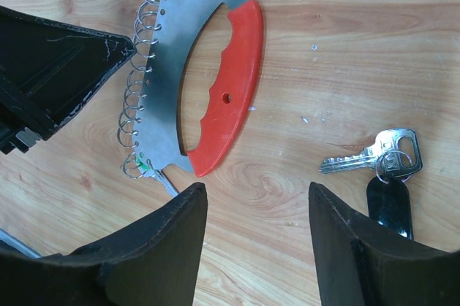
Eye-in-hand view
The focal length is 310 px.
Relative to the gripper, the red grip is on the left.
The sideways direction that takes the gripper away from the black-tagged key is left.
Considering only the image's vertical axis, the way the black-tagged key lies from the red grip is down.
